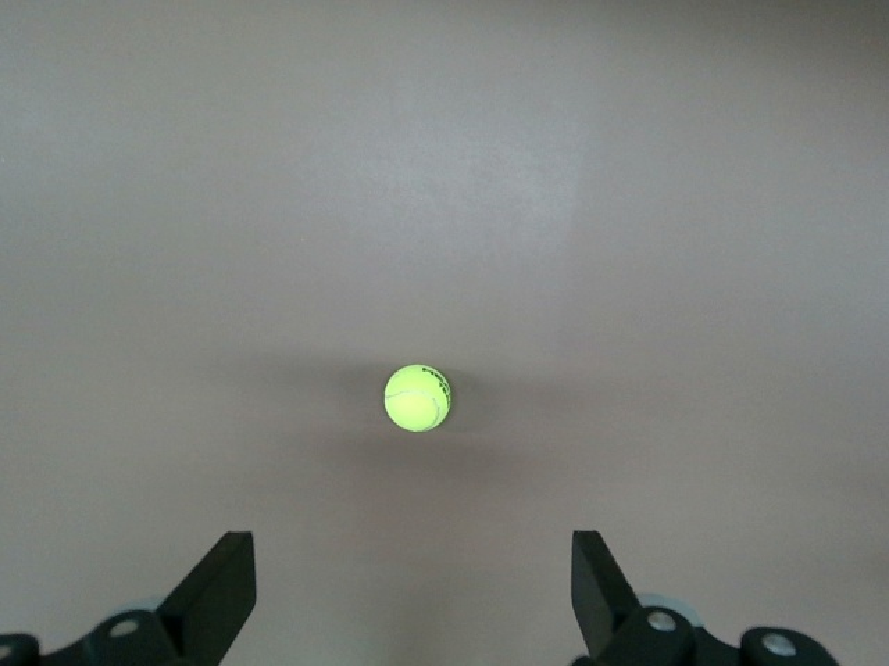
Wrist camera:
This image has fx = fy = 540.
Query: How wide does the ball measure? (Unit: inches)
Answer "NOT_FOUND" if you can't see it.
Result: 2.5 inches
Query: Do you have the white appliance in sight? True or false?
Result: False
